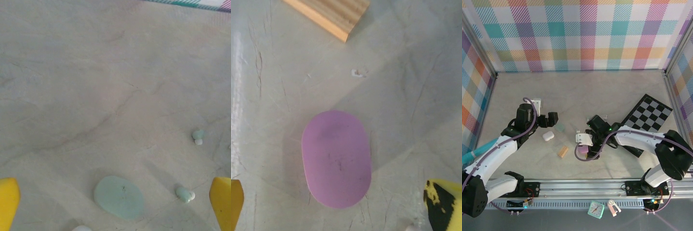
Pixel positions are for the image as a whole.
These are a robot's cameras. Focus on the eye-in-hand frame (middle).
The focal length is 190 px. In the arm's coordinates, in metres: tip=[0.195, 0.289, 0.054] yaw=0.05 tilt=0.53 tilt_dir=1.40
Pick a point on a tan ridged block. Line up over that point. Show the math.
Tan ridged block: pixel (330, 14)
Going straight down, the gripper lands at: (327, 177)
Offset right in the picture ≈ 0.002 m
Offset up in the picture ≈ 0.106 m
Picture right, in the arm's axes = (cos(yaw), sin(yaw)) = (cos(0.05), sin(0.05)) = (0.999, 0.050)
Picture up, in the arm's axes = (-sin(yaw), cos(yaw)) = (-0.050, 0.999)
Move = offset right × picture right + offset up × picture up = 0.002 × (0.999, 0.050) + 0.106 × (-0.050, 0.999) = (-0.003, 0.106) m
New position = tip + move = (0.195, 0.289) + (-0.003, 0.106) = (0.192, 0.395) m
Length of the move = √((-0.003)² + 0.106²) = 0.106 m
Lined up before the move (within 0.02 m)? 0.106 ≥ 0.02, so no
